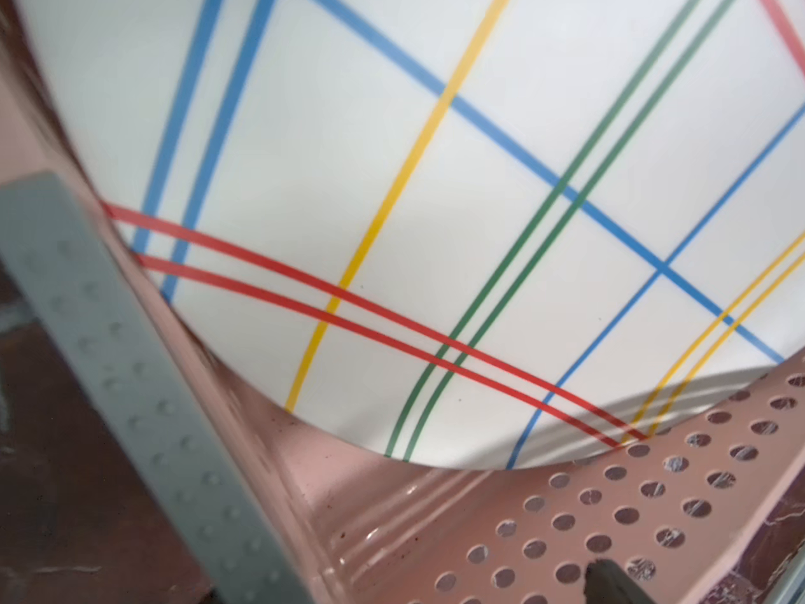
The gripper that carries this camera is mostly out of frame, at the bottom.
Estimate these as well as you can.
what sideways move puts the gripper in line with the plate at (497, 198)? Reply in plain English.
Approximately 0.02 meters right.
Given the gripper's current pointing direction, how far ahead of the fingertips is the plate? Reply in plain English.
Approx. 0.05 meters.
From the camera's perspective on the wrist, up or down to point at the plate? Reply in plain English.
Up, toward the plate.
